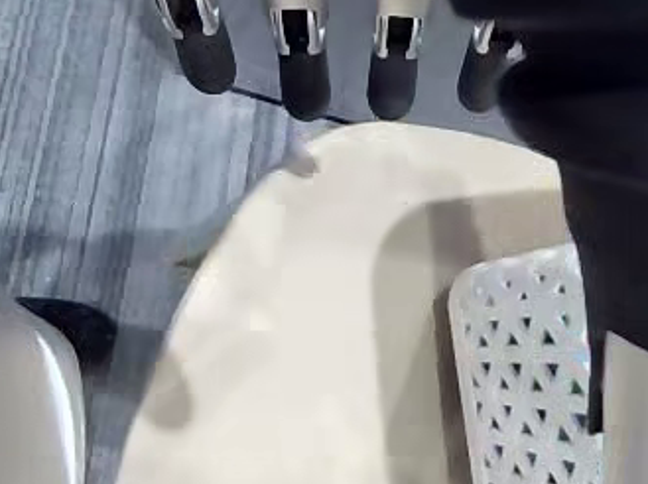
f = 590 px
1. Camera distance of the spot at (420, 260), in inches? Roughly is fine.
10in
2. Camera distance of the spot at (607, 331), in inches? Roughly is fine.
3in
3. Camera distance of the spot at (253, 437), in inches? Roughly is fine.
9in
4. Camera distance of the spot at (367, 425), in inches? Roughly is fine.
9in
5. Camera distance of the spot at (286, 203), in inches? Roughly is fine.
9in
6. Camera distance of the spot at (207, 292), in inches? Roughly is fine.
9in
